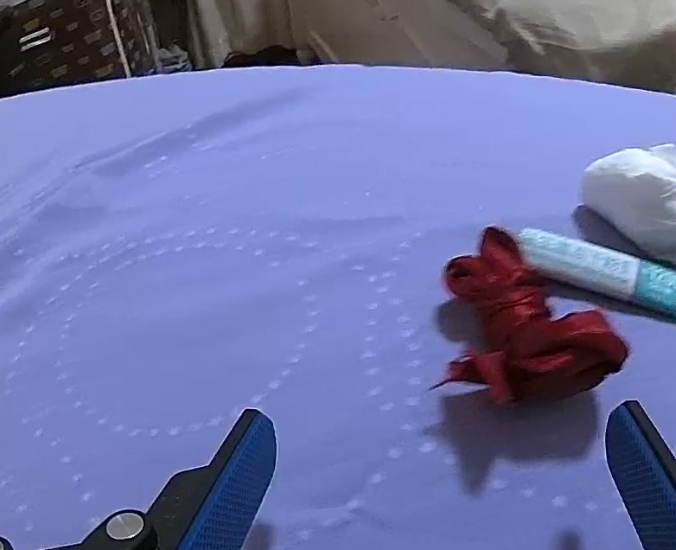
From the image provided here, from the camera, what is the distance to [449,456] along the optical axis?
140 millimetres

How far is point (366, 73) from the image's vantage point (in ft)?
1.033

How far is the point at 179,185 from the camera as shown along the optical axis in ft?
0.818

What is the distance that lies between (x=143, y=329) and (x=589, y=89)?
0.904 feet

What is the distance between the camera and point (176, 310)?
0.192 metres

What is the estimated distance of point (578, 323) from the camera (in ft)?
0.422

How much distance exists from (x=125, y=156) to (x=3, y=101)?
24.2 centimetres

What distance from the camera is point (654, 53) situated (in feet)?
1.050

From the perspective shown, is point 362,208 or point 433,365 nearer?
point 433,365

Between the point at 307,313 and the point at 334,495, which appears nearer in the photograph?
the point at 334,495

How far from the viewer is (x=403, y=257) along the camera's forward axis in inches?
7.78

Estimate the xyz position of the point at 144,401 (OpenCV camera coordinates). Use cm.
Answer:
(-6.6, 4.1, 16.5)

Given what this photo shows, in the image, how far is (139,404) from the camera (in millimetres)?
165

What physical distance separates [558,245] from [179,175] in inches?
7.14

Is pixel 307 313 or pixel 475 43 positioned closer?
pixel 307 313

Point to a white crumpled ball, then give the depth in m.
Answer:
(658, 206), 0.161 m

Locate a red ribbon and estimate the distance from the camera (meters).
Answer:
(528, 331), 0.137 meters

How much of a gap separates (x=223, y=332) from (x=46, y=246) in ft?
0.386

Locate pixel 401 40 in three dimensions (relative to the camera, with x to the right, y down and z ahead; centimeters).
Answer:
(9.6, -40.0, 83.7)
